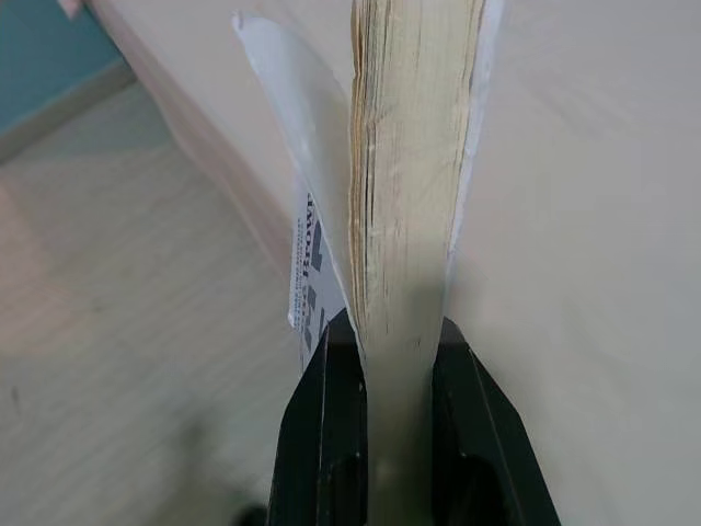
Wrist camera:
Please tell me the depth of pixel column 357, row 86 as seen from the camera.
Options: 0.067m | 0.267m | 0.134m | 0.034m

0.067m

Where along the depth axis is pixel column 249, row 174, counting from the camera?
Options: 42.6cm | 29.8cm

42.6cm

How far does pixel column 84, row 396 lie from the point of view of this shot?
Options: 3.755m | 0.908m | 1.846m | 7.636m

0.908m

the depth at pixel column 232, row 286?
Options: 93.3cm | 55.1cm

93.3cm

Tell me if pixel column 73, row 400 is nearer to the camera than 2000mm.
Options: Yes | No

Yes

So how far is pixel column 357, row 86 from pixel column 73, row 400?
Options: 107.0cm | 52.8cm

107.0cm

